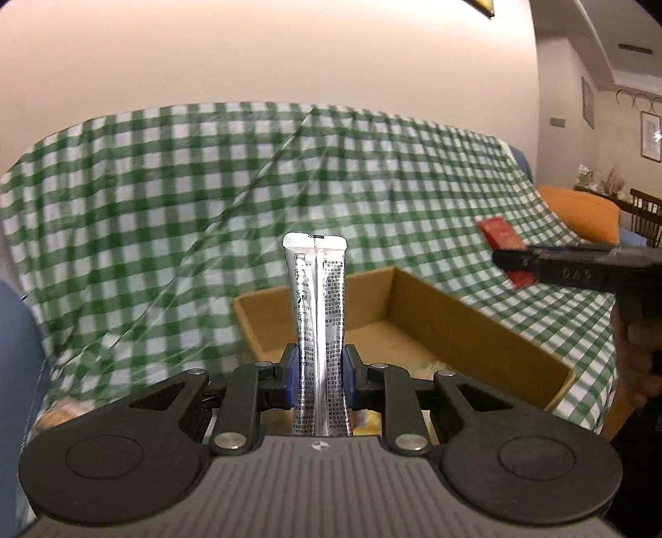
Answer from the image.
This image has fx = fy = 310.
Operator: What's the depth of the spot at x=108, y=244 in this frame? Round it. Say it as you would aloud.
Robot: Forty-eight centimetres
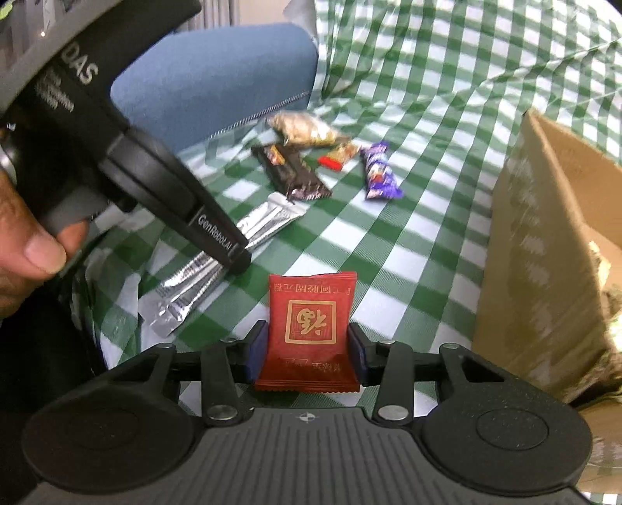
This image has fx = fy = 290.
Operator: What's the depth of the spot at x=320, y=184 in this frame? Round it. Say it as you would aloud.
Robot: Twenty-nine centimetres
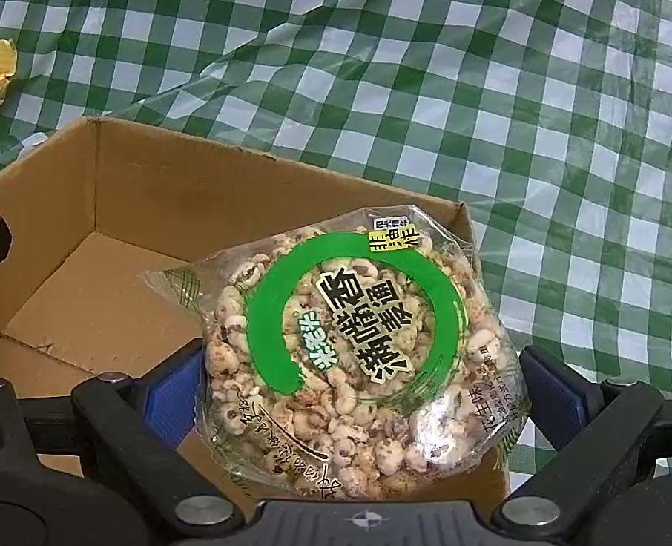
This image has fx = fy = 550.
Operator: What's the depth of the spot at x=492, y=24 in this frame? Round it. Say it as you would aloud.
Robot: Fifty-one centimetres
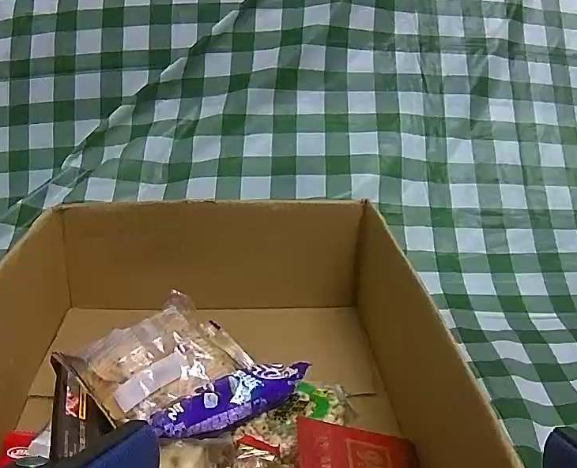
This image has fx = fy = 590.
Operator: What's the depth of the spot at x=83, y=437 in this frame? Round it. Say it as you would aloud.
Robot: Thirty-two centimetres
